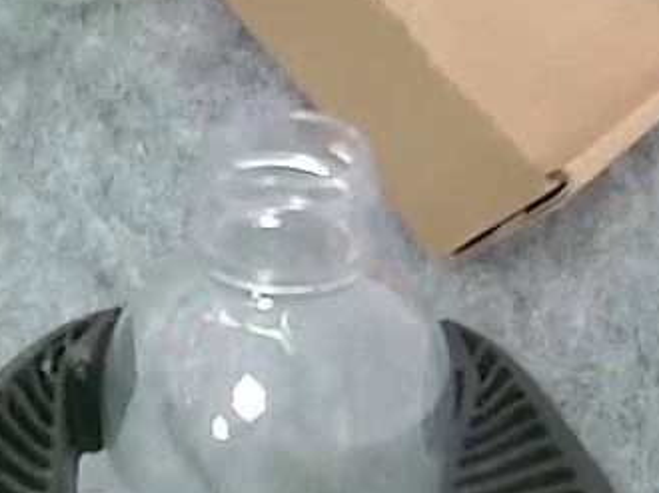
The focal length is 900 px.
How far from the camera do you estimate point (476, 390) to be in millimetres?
119

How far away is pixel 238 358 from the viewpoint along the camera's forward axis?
4.80 inches

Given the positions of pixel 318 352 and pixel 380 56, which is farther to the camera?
pixel 380 56

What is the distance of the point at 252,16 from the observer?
21.5cm

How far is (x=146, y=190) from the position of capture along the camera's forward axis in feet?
0.67

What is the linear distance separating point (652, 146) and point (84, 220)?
0.496 ft

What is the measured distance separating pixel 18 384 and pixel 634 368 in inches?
6.33

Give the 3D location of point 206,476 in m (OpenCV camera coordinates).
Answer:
(-0.016, 0.030, 0.119)

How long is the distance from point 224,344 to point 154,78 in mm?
107

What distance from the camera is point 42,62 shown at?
20.4cm

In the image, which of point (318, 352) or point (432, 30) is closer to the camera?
point (318, 352)

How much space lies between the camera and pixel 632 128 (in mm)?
175

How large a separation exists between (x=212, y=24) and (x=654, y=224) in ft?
0.41

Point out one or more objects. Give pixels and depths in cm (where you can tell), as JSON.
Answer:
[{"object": "cardboard box", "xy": [404, 106], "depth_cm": 18.7}, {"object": "clear bottle", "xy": [280, 396]}]

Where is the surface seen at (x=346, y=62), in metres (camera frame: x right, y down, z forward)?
(0.004, -0.040, 0.194)

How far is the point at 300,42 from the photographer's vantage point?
0.669ft

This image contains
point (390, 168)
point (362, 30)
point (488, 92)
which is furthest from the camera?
point (488, 92)

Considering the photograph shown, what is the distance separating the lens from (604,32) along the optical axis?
0.25 metres
